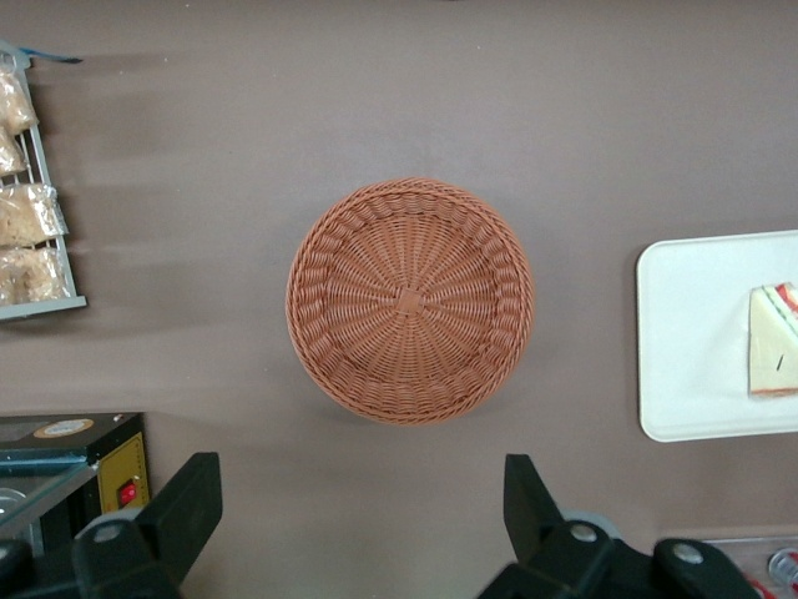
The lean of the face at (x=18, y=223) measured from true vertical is 81 degrees.
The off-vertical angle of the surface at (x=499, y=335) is 36 degrees.
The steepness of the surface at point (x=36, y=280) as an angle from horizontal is 9 degrees.
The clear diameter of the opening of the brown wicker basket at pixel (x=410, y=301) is 27.3 cm.
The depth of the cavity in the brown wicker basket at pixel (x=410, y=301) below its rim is 4.5 cm.
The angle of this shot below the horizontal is 84 degrees.
